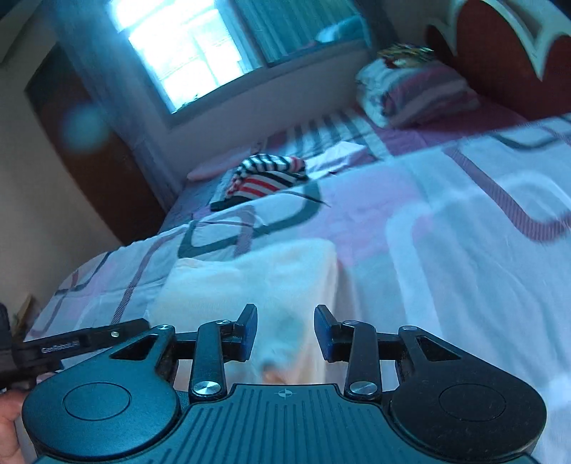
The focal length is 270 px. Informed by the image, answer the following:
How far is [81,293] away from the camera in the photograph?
0.489 m

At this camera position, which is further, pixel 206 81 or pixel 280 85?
pixel 206 81

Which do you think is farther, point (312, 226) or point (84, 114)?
point (84, 114)

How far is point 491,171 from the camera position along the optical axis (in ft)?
0.856

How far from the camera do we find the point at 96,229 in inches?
87.94

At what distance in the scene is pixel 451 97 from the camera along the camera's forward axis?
87.6 centimetres

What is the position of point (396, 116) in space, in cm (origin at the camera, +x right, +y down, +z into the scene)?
(50.6, -59.5, 103.8)

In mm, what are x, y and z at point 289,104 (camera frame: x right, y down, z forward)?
(24, -974, 1646)

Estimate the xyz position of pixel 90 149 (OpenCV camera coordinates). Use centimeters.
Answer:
(-173.7, -86.6, 177.6)

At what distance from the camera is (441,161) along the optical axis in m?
0.320

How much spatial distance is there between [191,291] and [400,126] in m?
1.168

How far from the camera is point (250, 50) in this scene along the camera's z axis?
150.9 cm

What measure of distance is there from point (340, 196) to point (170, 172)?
6.253 ft

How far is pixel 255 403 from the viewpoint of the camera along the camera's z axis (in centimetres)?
5.2

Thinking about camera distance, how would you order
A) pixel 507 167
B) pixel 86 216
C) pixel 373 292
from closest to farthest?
pixel 373 292 < pixel 507 167 < pixel 86 216

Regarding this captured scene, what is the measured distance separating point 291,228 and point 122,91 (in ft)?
6.555

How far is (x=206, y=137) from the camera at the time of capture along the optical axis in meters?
1.796

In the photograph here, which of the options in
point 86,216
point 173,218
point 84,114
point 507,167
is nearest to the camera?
point 507,167

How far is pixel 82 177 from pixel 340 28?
8.730ft

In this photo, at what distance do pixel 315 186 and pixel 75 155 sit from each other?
2578 mm

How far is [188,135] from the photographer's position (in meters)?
1.783

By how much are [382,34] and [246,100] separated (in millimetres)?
1047

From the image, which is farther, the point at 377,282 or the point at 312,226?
the point at 312,226
